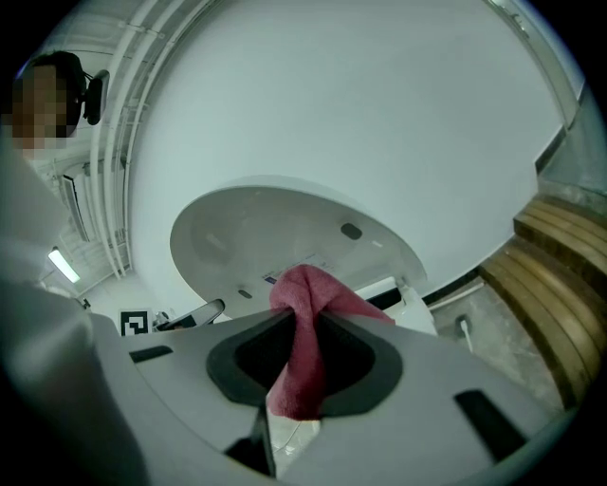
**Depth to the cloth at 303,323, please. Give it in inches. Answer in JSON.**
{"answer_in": 3.9}

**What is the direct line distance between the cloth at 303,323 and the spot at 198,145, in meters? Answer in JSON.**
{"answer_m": 1.049}

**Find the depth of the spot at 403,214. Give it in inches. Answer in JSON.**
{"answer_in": 20.7}

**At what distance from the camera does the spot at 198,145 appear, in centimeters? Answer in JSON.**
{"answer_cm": 64.7}

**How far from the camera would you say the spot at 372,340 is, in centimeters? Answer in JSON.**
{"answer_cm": 6.0}

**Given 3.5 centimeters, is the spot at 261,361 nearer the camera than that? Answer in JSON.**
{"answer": false}

